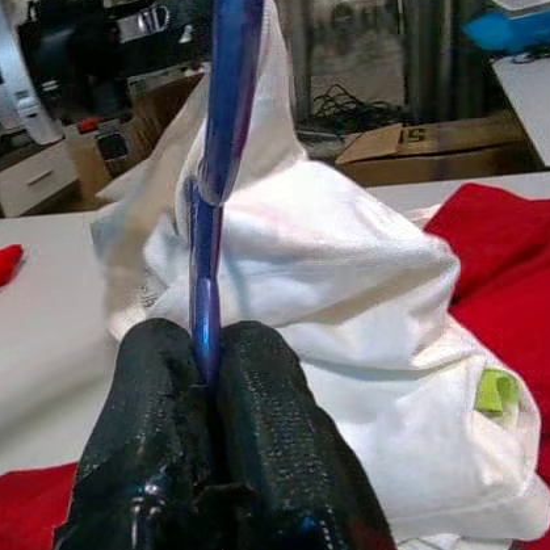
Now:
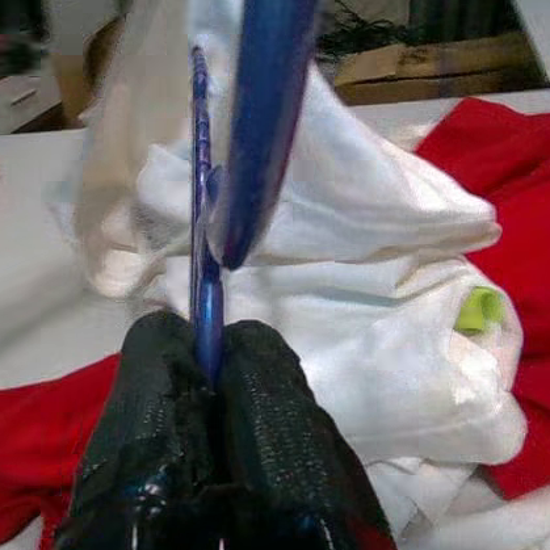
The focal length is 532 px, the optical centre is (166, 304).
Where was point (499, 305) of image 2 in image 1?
[514, 388]
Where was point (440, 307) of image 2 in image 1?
[458, 387]
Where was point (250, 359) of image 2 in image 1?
on the gripper
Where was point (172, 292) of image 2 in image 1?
hidden
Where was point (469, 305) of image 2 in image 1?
[485, 386]
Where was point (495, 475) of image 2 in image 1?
out of view
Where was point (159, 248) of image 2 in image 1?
hidden
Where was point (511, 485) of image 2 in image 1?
out of view
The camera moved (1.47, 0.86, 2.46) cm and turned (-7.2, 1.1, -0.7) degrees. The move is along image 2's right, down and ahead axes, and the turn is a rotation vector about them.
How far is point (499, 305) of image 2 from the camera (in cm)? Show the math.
Match in image 1: (514, 388)
Lens distortion: small
Without the rotation = (514, 388) rotated by (7.2, -1.1, 0.7) degrees = (495, 324)
Shift in y = 324 - 305 = 19 px
Pixels from centre = 324 - 304 = 20 px
Depth = (focal length * move down - pixels from centre * move ahead) / shift = (532 * 0.86 - 20 * 2.46) / 19 = (457.52 - 49.2) / 19 = 408.32 / 19 = 21.5 cm
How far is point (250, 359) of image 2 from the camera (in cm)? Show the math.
Match in image 1: it moves with the camera, so can't triangulate
Depth ≈ 7.7 cm
